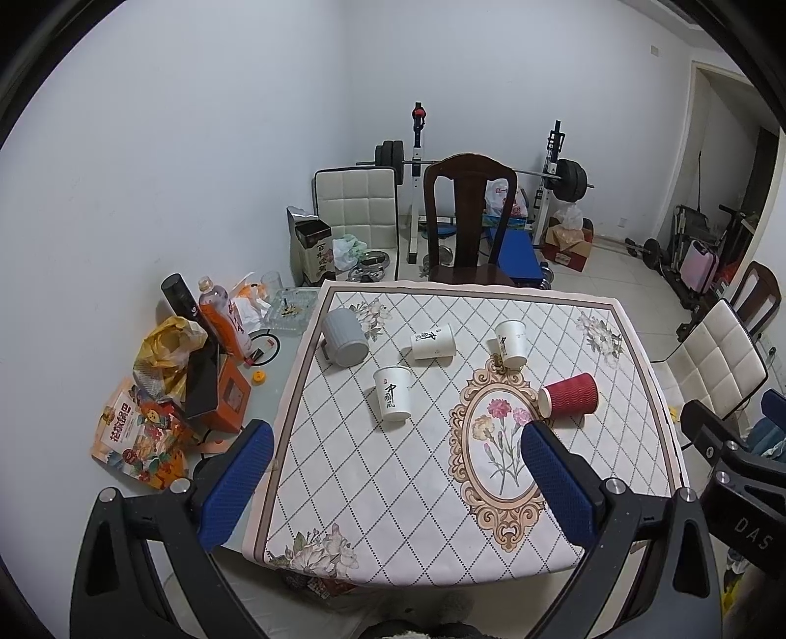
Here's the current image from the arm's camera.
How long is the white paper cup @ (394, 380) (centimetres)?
Maybe 10.0 cm.
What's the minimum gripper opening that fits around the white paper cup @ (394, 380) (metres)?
About 0.059 m, judging by the image.
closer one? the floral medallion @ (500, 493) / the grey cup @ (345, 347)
The floral medallion, I think.
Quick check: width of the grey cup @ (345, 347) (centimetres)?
My estimate is 9.1 cm.
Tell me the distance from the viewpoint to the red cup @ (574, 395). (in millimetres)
Somewhere near 493 mm.
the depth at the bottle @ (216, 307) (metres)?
The camera is 0.541 m from the bottle @ (216, 307).
